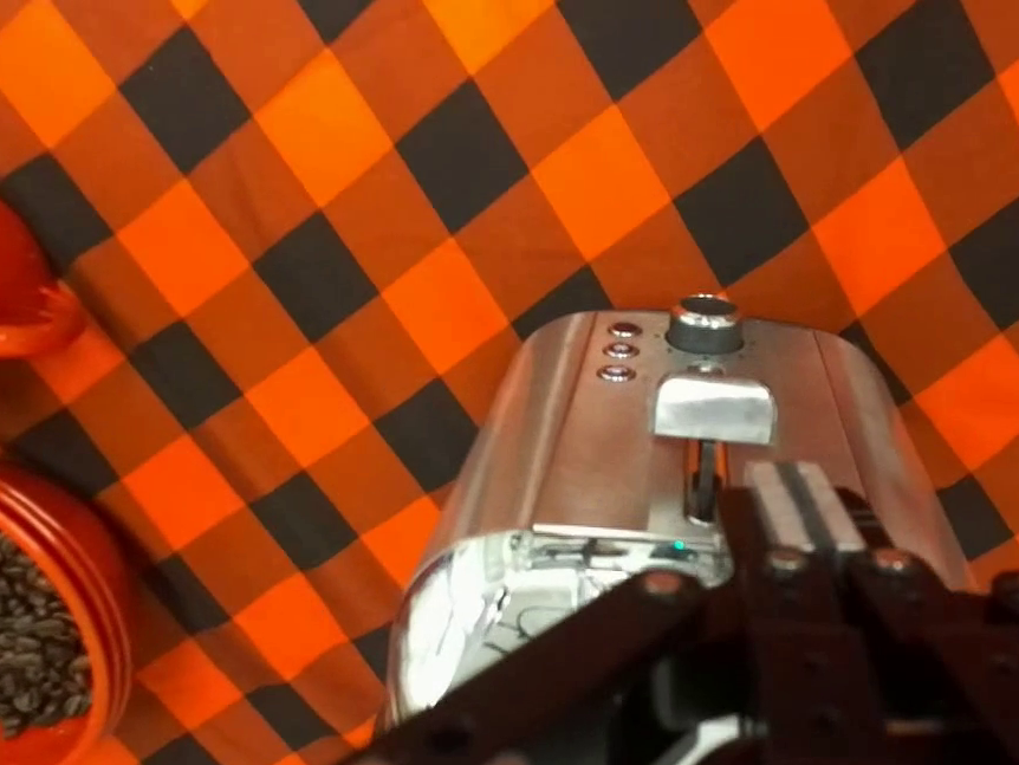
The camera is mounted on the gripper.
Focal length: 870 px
Input: From this photo, how wide is the knob located at <702, 332>?
a: 4.4 cm
b: 2.3 cm
Output: b
Input: what is distance of the knob located at <702, 332> to the camera
a: 13.8 cm
b: 28.0 cm
c: 19.6 cm
d: 9.7 cm
Output: b
